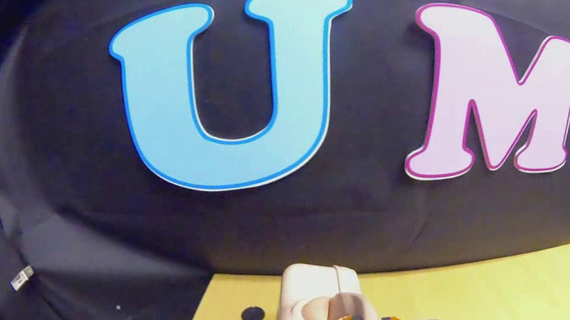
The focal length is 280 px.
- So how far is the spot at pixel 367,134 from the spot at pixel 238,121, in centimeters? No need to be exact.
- 16 cm
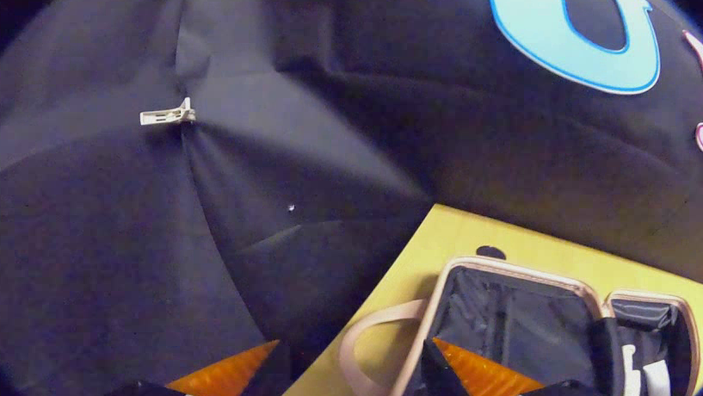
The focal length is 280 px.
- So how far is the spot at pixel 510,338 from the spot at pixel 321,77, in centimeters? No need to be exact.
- 50 cm
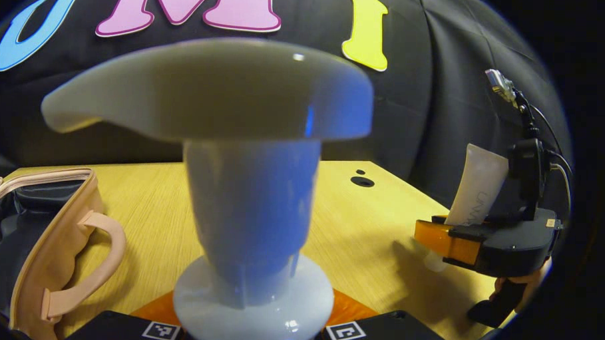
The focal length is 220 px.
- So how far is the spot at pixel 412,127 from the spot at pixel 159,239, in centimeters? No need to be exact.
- 76 cm
